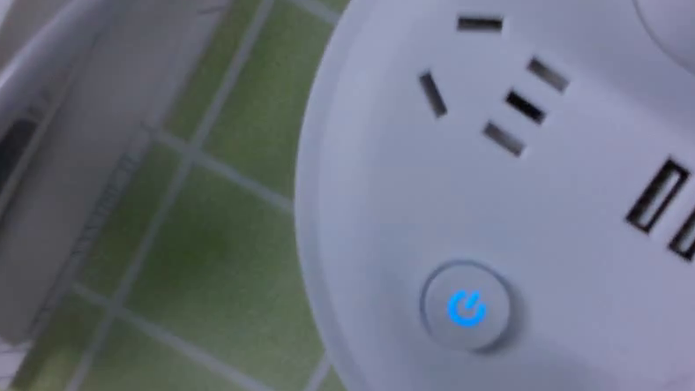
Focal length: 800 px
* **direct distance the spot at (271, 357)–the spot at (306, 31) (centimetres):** 7.2
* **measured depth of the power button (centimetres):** 14.6
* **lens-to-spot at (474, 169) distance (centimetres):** 14.6
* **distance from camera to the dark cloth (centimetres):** Not in this picture.
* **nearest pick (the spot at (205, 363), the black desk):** Not in the image.
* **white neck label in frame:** No.
